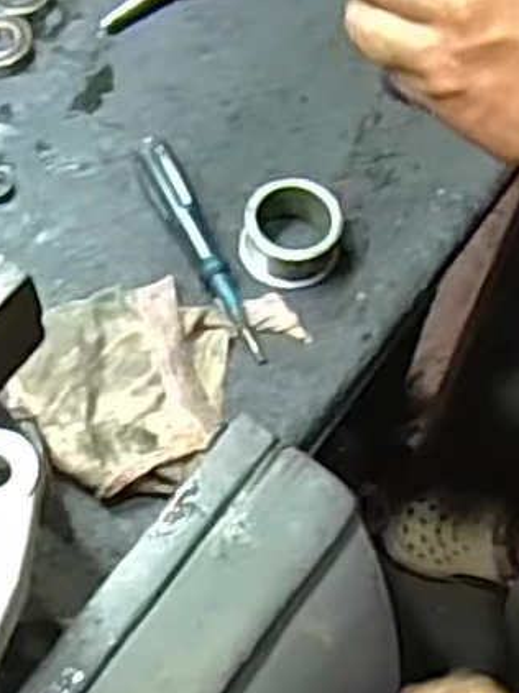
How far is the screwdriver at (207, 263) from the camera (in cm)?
66.5
